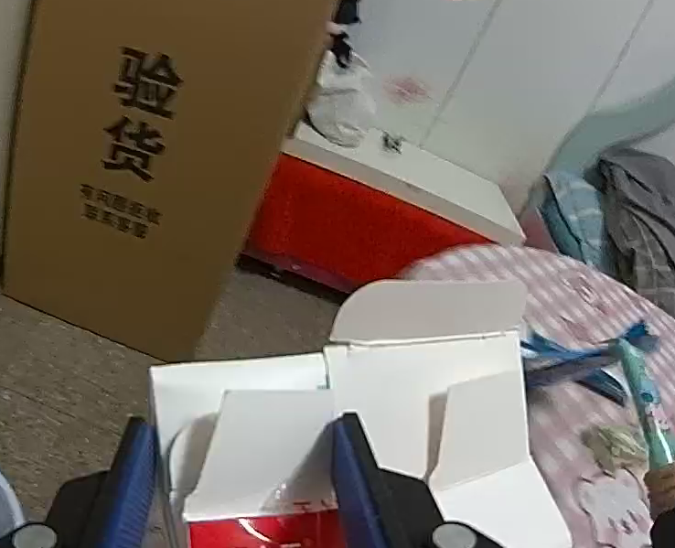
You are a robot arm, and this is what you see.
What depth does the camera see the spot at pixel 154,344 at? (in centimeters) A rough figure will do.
Approximately 109 cm
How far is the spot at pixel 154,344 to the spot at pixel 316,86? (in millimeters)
Approximately 689 mm
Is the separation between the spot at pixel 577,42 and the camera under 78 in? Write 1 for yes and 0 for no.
1
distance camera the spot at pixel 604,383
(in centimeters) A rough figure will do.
Approximately 33 cm
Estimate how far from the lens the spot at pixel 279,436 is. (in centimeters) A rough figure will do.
Approximately 11 cm
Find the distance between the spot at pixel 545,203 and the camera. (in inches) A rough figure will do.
Approximately 62 in
